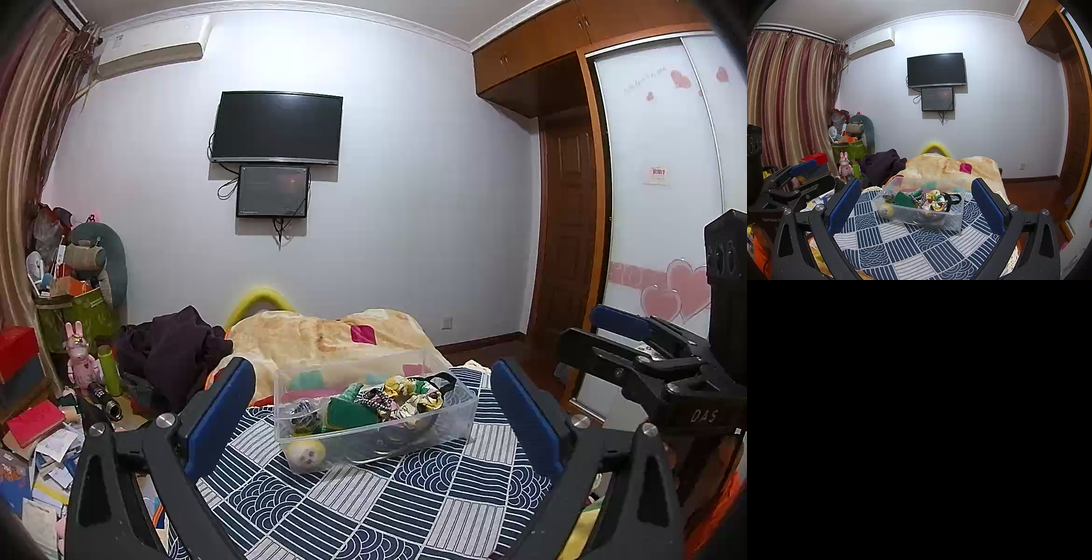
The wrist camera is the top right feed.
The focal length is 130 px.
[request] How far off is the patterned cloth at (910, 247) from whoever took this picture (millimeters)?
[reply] 250 millimeters
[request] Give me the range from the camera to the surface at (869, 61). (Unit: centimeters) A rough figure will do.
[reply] 175 centimeters
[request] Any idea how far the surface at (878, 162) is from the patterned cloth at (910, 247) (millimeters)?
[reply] 741 millimeters
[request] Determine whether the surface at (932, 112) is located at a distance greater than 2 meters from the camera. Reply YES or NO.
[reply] NO
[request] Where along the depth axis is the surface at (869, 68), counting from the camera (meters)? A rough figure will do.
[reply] 1.77 meters
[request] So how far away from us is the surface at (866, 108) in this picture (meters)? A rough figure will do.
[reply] 1.93 meters
